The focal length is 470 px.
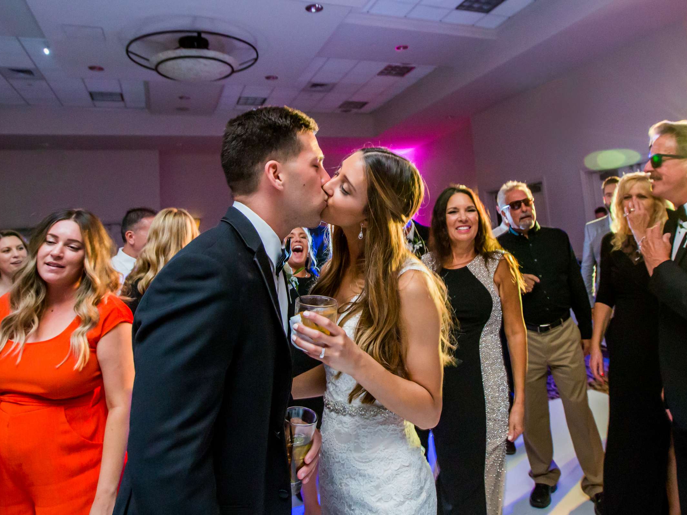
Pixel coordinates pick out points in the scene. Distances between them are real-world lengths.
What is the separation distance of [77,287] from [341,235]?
3.59ft

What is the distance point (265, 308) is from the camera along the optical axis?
106 cm

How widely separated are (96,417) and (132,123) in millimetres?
9004

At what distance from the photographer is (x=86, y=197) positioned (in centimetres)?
1056

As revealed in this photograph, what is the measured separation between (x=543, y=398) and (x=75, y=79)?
8.06 m

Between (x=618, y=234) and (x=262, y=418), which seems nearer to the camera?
(x=262, y=418)

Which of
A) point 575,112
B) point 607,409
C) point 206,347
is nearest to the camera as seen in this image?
point 206,347

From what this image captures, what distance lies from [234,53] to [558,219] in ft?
18.0

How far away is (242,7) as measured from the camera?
5.09 m

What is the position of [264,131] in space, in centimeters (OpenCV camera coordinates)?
(-21, -33, 126)

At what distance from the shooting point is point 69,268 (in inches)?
75.1

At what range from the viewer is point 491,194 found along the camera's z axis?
30.1 feet

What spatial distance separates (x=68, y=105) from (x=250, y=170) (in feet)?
31.2

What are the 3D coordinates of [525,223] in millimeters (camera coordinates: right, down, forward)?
(1316, -243, 3412)

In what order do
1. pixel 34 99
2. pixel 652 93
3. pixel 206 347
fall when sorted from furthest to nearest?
1. pixel 34 99
2. pixel 652 93
3. pixel 206 347

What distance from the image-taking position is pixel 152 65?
6263 mm

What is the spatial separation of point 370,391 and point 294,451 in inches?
10.3

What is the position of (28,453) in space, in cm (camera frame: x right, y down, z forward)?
(-109, 67, 165)

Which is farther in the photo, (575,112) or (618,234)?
(575,112)

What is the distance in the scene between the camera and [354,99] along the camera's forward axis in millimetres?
9599

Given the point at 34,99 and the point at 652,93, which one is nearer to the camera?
the point at 652,93

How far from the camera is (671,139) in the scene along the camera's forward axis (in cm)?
207

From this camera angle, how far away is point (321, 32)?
232 inches
